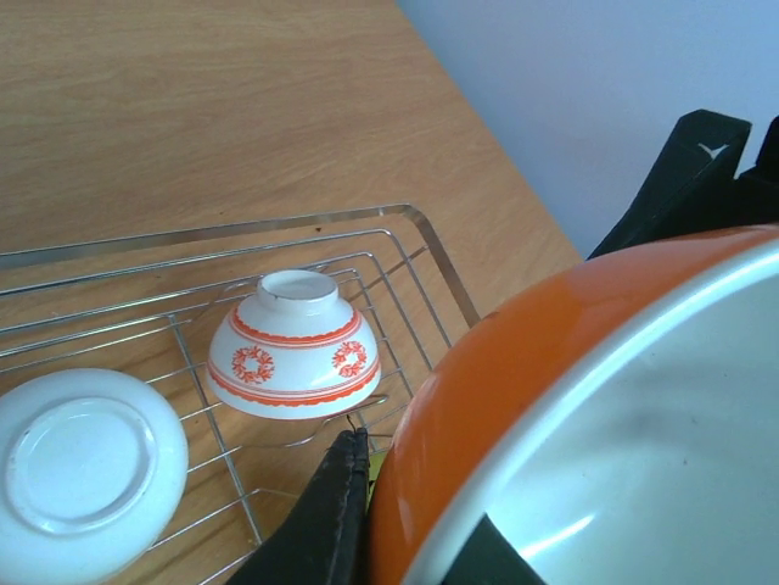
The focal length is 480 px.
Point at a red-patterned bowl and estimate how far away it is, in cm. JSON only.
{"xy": [292, 354], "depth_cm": 26.6}
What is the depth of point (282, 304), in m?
0.28
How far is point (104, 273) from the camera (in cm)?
32.7
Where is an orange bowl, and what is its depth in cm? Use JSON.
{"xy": [511, 402], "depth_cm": 6.0}
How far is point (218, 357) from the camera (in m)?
0.28
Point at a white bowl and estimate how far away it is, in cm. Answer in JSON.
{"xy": [79, 469], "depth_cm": 21.4}
